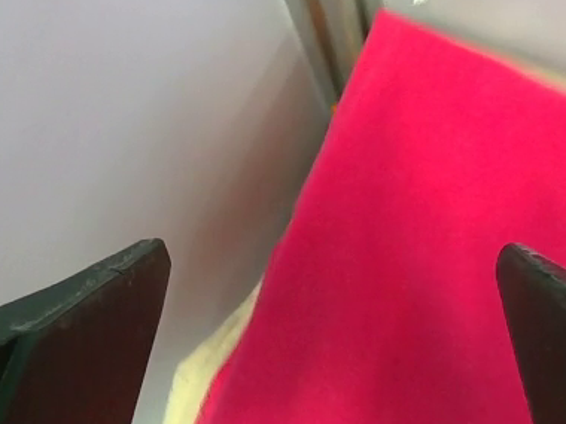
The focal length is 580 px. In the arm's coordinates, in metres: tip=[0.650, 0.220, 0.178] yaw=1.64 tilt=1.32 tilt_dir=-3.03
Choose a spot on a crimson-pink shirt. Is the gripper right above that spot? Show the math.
Crimson-pink shirt: pixel (441, 302)
Where the gripper would land: (366, 326)
Offset right in the image ≈ 0.028 m
Offset up in the image ≈ 0.008 m
Image right, in the arm's axes = (cos(yaw), sin(yaw)) = (cos(1.64), sin(1.64)) = (-0.069, 0.998)
Image up, in the arm's axes = (-sin(yaw), cos(yaw)) = (-0.998, -0.069)
Move = offset right · image right + offset up · image up = 0.028 · (-0.069, 0.998) + 0.008 · (-0.998, -0.069) = (-0.010, 0.027) m
Goal = tip + move = (0.650, 0.220) + (-0.010, 0.027) = (0.640, 0.247) m
Length of the move = √((-0.010)² + 0.027²) = 0.029 m
Lined up (within 0.02 m)? 0.029 ≥ 0.02, so no
